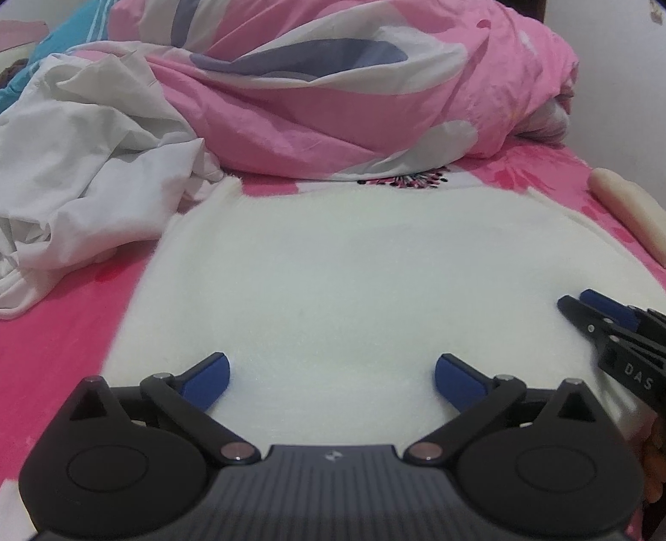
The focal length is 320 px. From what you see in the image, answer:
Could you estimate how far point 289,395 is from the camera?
0.443ft

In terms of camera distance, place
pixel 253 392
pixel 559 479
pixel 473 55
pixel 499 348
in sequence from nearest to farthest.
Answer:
pixel 559 479, pixel 253 392, pixel 499 348, pixel 473 55

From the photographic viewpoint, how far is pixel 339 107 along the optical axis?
1.073 feet

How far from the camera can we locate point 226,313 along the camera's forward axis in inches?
6.66

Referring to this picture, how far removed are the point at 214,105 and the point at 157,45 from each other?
152 millimetres

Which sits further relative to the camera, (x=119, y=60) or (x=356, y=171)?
(x=356, y=171)

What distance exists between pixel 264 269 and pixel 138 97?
0.765 ft

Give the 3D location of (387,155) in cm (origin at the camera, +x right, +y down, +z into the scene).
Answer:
(6.7, -14.2, 37.0)

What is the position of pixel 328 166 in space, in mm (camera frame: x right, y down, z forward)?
(-5, -120, 358)

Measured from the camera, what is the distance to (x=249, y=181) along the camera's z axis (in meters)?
0.36

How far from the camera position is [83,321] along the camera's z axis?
0.605ft

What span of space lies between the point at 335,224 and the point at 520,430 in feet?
0.66

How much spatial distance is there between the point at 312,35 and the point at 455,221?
250 millimetres

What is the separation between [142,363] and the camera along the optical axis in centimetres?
12.7

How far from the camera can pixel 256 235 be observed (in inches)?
8.96

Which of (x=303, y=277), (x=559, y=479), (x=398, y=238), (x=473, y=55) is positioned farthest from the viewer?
(x=473, y=55)

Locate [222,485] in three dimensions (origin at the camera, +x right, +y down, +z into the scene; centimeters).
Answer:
(-2.1, 4.0, 4.8)

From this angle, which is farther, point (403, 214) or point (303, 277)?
point (403, 214)

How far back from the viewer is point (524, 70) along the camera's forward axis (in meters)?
0.45

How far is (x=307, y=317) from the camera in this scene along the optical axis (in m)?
0.17

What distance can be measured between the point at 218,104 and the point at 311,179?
5.56 inches
